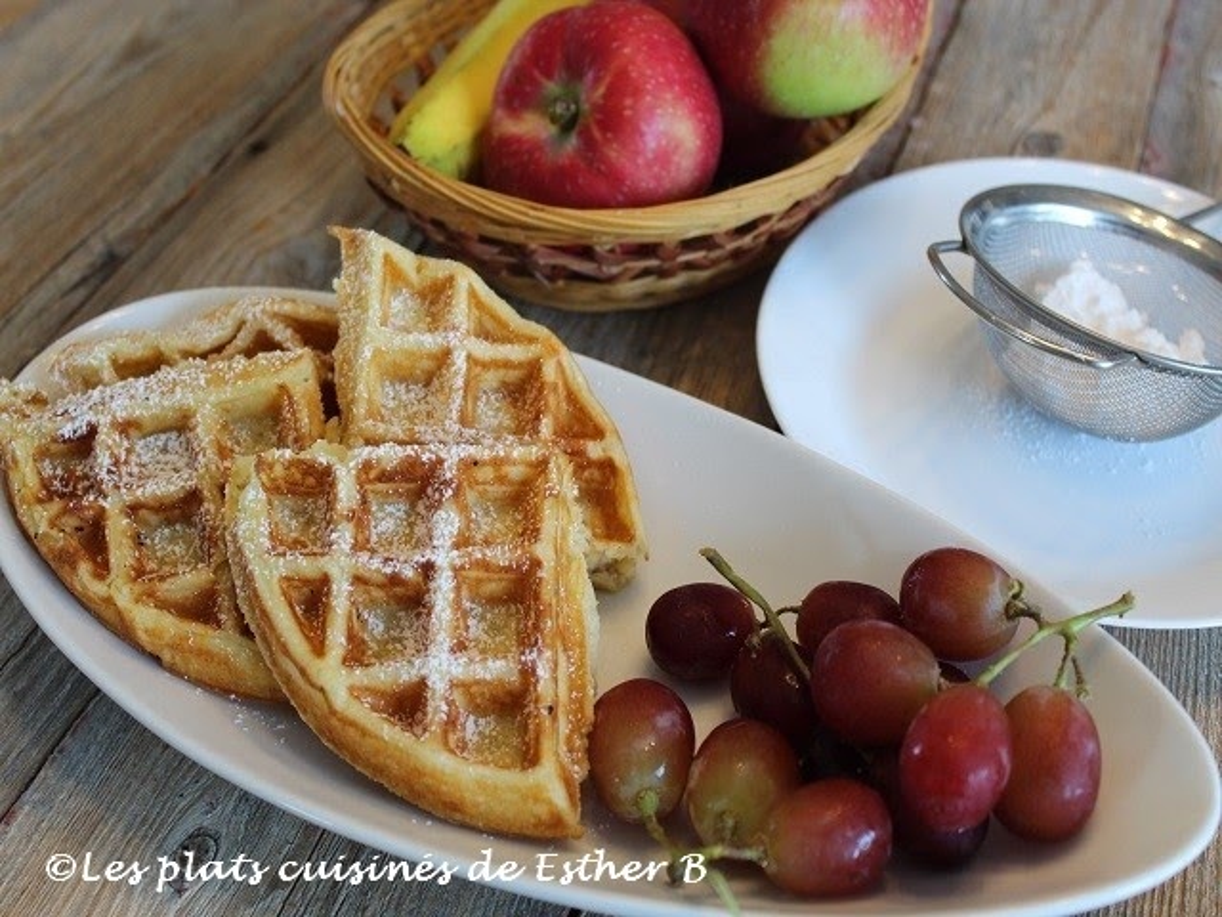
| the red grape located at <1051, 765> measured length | 0.026 metres |
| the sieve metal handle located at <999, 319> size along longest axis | 0.049 metres |
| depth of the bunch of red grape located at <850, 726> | 0.327 metres |
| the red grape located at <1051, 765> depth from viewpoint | 0.321 metres |
